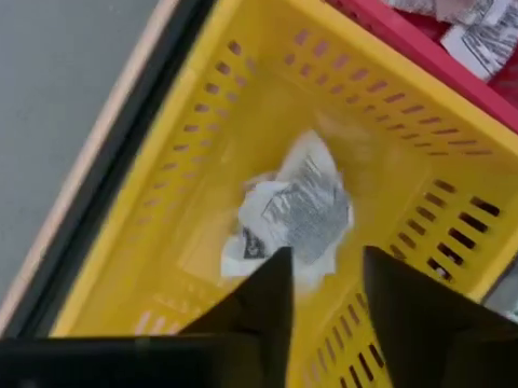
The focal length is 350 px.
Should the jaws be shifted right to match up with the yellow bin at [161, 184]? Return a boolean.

False

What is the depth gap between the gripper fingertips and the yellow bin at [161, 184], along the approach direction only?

0.9 centimetres.

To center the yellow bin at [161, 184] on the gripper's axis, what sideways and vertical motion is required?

5.2 centimetres to the left / 2.1 centimetres up.

